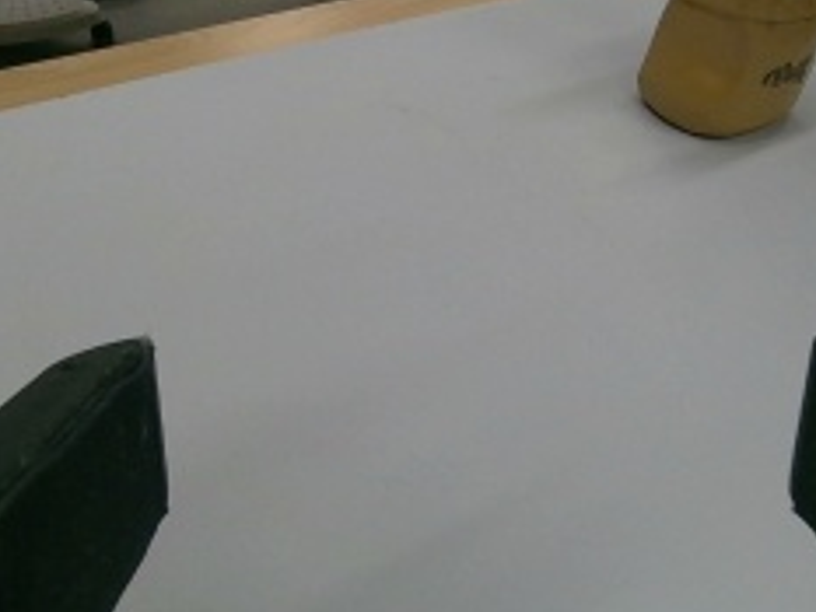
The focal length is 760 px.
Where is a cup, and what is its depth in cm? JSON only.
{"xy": [730, 54], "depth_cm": 35.0}
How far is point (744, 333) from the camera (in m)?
0.278
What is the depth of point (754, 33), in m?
0.342
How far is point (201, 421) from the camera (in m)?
0.243
